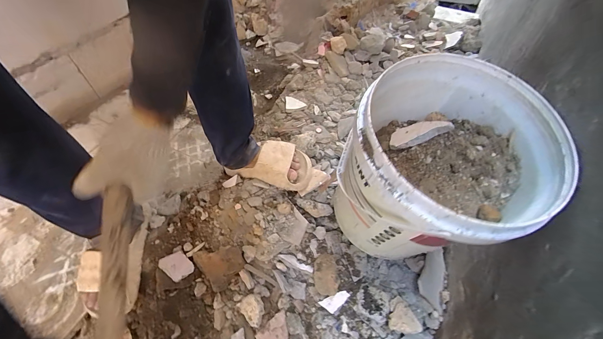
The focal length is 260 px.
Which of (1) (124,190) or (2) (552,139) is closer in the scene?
(1) (124,190)

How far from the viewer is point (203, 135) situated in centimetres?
89.0

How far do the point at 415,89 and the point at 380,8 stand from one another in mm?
1188

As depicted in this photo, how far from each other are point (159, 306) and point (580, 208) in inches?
31.67

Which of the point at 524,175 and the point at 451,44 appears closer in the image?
the point at 524,175

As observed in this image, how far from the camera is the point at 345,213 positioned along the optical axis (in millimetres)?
595

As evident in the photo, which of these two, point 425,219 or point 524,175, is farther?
point 524,175

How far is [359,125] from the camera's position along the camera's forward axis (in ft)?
1.334

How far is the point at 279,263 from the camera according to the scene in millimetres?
693

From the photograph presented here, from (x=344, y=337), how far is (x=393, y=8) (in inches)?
61.48

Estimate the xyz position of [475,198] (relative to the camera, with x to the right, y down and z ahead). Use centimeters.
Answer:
(30.8, 5.1, 46.6)

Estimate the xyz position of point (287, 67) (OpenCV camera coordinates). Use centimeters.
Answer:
(-5.9, -42.8, 110.1)

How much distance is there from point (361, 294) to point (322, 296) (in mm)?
95

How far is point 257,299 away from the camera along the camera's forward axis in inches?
25.19

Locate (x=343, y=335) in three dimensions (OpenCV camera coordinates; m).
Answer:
(0.098, 0.382, 0.605)

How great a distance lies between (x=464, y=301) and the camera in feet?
1.750

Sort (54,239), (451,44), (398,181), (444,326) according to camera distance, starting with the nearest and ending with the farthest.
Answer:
(398,181) < (444,326) < (54,239) < (451,44)

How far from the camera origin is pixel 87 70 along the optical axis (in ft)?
2.889

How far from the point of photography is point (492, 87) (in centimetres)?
47.2

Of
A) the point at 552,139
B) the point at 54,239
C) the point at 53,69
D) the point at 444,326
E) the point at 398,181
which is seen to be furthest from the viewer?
the point at 53,69

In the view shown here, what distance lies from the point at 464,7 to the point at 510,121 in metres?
1.712

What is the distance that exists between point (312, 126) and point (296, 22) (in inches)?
26.57

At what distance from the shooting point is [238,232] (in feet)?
2.318
